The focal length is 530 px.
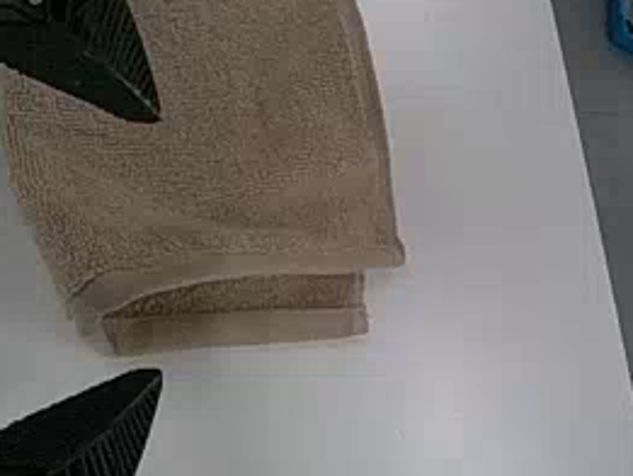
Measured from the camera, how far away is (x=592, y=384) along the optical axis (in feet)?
1.081

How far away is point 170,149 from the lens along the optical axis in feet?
0.836

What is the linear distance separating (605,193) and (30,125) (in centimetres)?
173.5

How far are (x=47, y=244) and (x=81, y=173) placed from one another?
0.111 feet

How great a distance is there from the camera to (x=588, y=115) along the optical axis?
5.381ft

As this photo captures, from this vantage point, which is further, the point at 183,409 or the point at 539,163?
the point at 539,163

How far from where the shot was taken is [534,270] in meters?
0.328

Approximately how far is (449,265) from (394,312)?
0.047 meters

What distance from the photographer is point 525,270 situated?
1.066 ft

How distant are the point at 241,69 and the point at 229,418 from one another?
173mm

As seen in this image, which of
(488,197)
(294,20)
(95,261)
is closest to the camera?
(95,261)

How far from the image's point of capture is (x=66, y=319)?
22.7 cm

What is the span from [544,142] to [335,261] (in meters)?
0.188

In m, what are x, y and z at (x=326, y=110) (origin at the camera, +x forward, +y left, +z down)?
(0.288, -0.006, -0.069)

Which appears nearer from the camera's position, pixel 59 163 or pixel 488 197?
pixel 59 163

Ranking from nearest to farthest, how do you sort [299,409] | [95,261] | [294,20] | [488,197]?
[95,261] → [299,409] → [294,20] → [488,197]

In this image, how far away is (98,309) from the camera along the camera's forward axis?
221mm

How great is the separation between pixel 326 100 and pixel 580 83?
1.666m

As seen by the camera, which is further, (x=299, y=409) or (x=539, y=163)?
(x=539, y=163)

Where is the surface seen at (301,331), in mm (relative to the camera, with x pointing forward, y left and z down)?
(261, 7, 46)

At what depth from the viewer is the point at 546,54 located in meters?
0.367

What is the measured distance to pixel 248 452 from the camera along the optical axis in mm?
244

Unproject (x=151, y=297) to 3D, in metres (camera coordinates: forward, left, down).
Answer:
(0.235, 0.071, 0.026)
